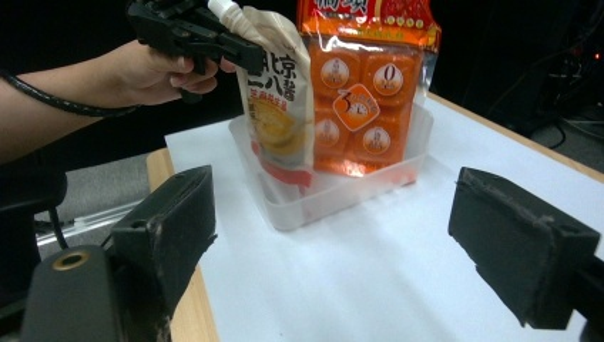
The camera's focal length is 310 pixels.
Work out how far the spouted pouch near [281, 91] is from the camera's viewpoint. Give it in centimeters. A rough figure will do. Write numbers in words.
twenty-five centimetres
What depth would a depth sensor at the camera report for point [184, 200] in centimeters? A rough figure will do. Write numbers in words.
seven centimetres
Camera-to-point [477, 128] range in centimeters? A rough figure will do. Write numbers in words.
fifty-two centimetres
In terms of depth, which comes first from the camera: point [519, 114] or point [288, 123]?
point [288, 123]
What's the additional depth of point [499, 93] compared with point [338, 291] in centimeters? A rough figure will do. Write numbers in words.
one hundred fourteen centimetres
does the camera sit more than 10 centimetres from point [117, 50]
yes
